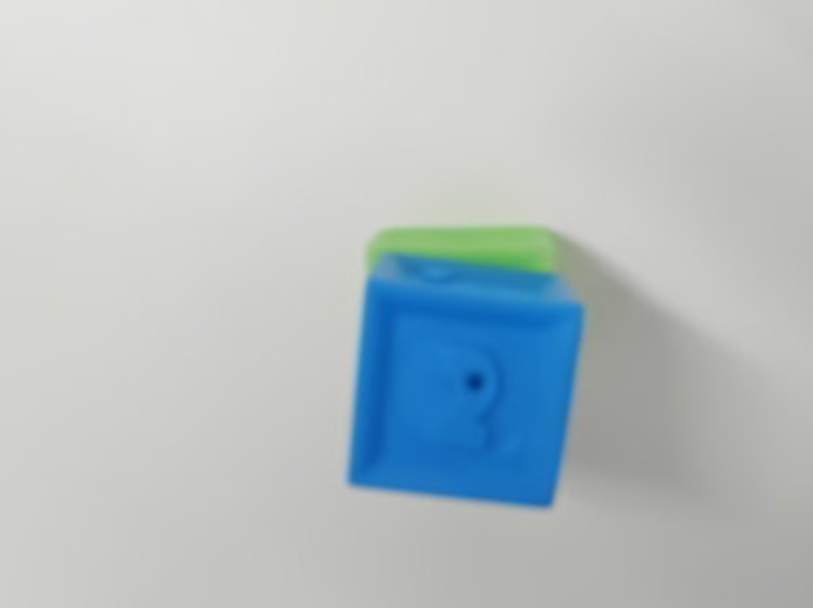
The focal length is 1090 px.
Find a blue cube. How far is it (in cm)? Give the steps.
Location: (471, 346)
Opposite edges: (361, 367), (571, 392)
Size in pixels = sqrt((571 - 361)^2 + (392 - 367)^2) = 211 px
Physical size: about 5.2 cm
Distance = focal length * physical size / size in pixels = 1090 * 5.2 / 211 = 26.9 cm
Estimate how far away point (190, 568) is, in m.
0.391
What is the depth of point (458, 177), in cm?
35.5
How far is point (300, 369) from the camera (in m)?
0.372
